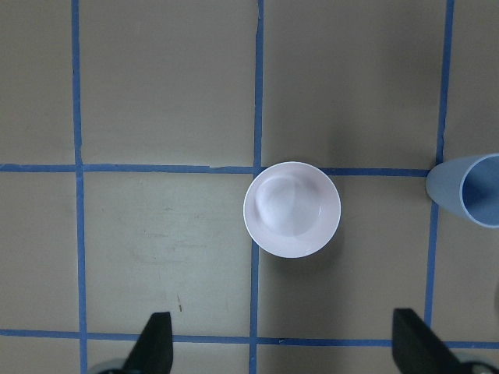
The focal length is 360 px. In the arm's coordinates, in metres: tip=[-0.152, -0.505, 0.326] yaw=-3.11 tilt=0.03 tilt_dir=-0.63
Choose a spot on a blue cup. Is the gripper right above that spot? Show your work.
Blue cup: at (449, 185)
Going straight down, the gripper lands at: (267, 209)
Gap right in the picture ≈ 0.204 m
Gap up in the picture ≈ 0.038 m
Picture right, in the arm's axes = (cos(yaw), sin(yaw)) = (cos(-3.11), sin(-3.11)) = (-1.000, -0.032)
Picture up, in the arm's axes = (-sin(yaw), cos(yaw)) = (0.032, -1.000)
Move = gap right * picture right + gap up * picture up = 0.204 * (-1.000, -0.032) + 0.038 * (0.032, -1.000) = (-0.203, -0.045) m
Target = tip + move = (-0.152, -0.505) + (-0.203, -0.045) = (-0.355, -0.550) m
Length of the move = sqrt((-0.203)^2 + (-0.045)^2) = 0.208 m
Lined up (within 0.02 m)? 0.208 >= 0.02, so no
